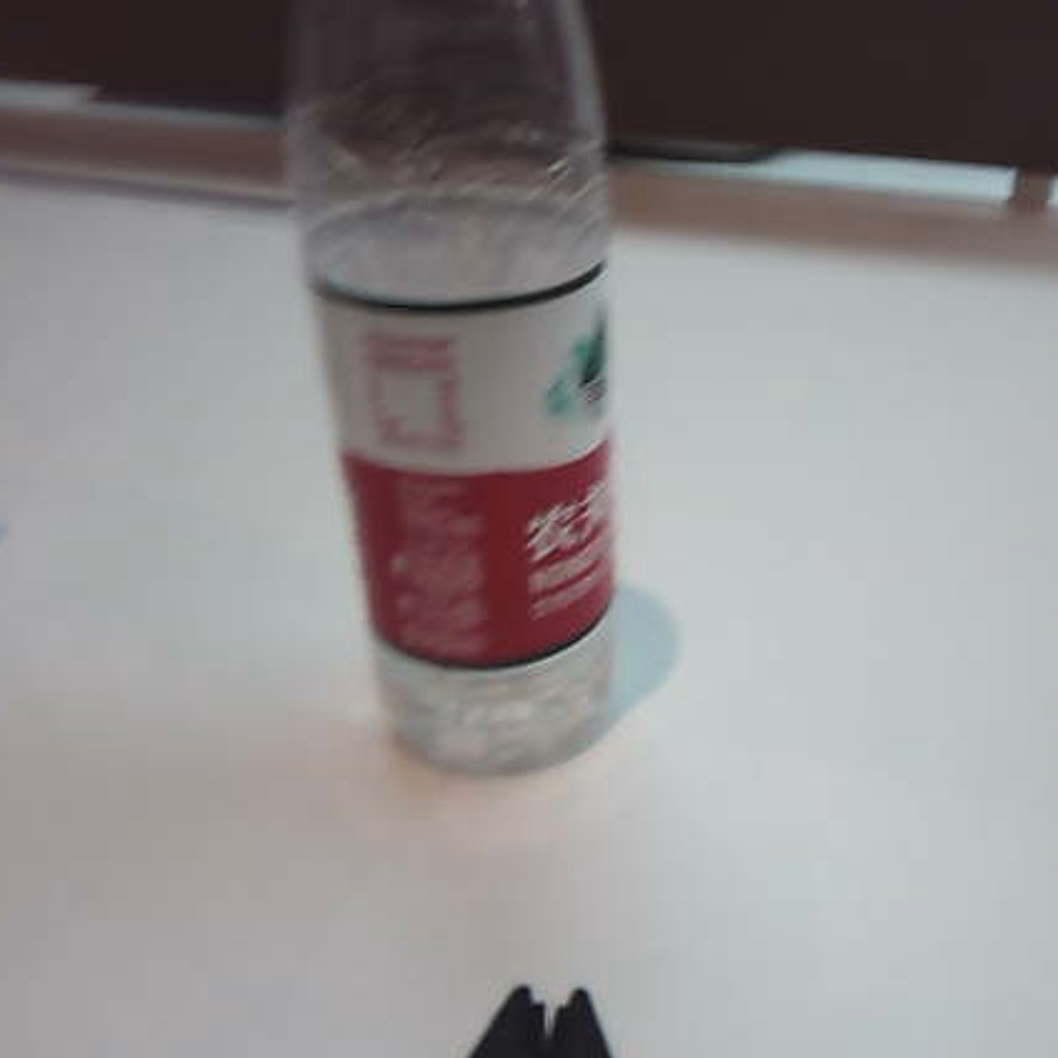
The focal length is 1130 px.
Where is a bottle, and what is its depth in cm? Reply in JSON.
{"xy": [443, 118], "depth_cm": 20.8}
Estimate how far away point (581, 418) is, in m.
0.254
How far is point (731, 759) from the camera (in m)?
0.304
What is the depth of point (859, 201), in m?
0.678
